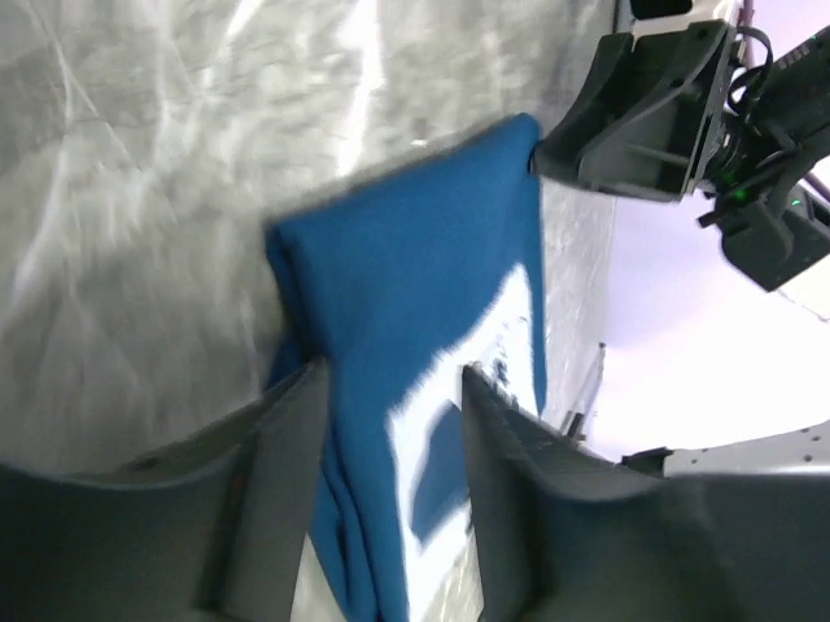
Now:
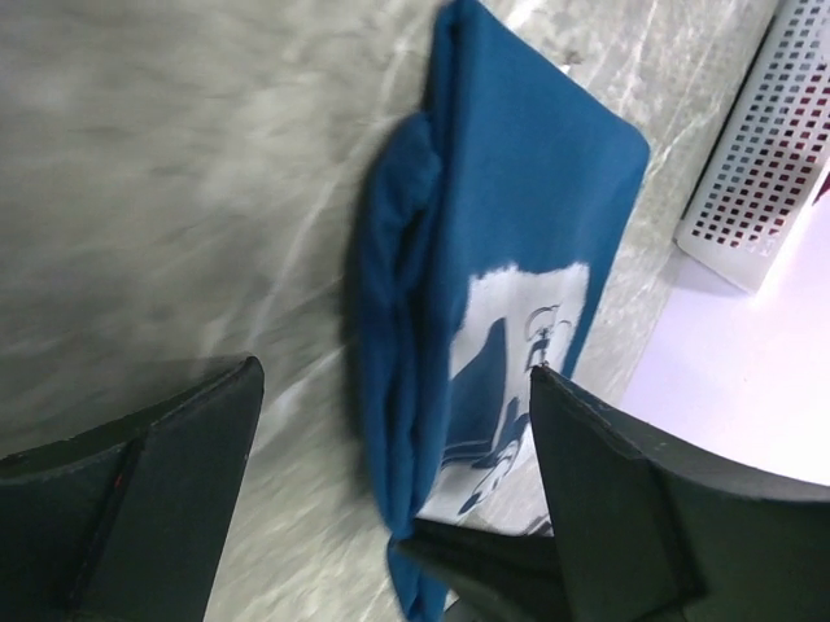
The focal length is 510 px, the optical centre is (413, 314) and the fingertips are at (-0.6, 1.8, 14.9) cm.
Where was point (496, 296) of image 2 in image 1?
[426, 394]
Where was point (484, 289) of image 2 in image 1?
[408, 406]
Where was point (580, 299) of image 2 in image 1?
[525, 293]
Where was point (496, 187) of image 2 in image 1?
[388, 326]
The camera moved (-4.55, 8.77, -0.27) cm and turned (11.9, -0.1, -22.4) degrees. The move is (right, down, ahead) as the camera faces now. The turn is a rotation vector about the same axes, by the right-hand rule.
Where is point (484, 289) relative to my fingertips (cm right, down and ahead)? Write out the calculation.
Match in image 1: (408, 406)
Lens distortion: small
With the camera's turn undone = (408, 406) rotated by (-11.9, 0.1, 22.4) degrees = (350, 509)
Disparity in y = 509 - 289 = 220 px
Pixels from centre = 509 - 314 = 195 px
Depth = (focal length × move down - pixels from centre × move ahead) / disparity = (510 × 8.77 - 195 × (-0.27)) / 220 = (4472.7 - (-52.65)) / 220 = 4525.35 / 220 = 20.6 cm
Right of the camera = (x - centre x) × depth / focal length = (484 - 413) × 20.6 / 510 = 2.9 cm
Down from the camera = (y - centre y) × depth / focal length = (289 - 314) × 20.6 / 510 = -1.0 cm
From the fingertips = (right, down, depth) - fingertips = (2.9, -1.0, 20.6) - (-0.6, 1.8, 14.9) = (3.5, -2.8, 5.7) cm
Is that point where the fingertips would close? no
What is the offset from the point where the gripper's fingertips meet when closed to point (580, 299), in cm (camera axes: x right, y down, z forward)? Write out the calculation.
Match in image 1: (525, 293)
Lens distortion: small
With the camera's turn undone = (525, 293) rotated by (-11.9, 0.1, 22.4) degrees = (507, 443)
Disparity in y = 443 - 299 = 144 px
Pixels from centre = 443 - 314 = 129 px
Depth = (focal length × move down - pixels from centre × move ahead) / disparity = (510 × 8.77 - 129 × (-0.27)) / 144 = (4472.7 - (-34.83)) / 144 = 4507.53 / 144 = 31.3 cm
Right of the camera = (x - centre x) × depth / focal length = (580 - 413) × 31.3 / 510 = 10.2 cm
Down from the camera = (y - centre y) × depth / focal length = (299 - 314) × 31.3 / 510 = -0.9 cm
From the fingertips = (right, down, depth) - fingertips = (10.2, -0.9, 31.3) - (-0.6, 1.8, 14.9) = (10.8, -2.7, 16.4) cm
Is that point where the fingertips would close? no
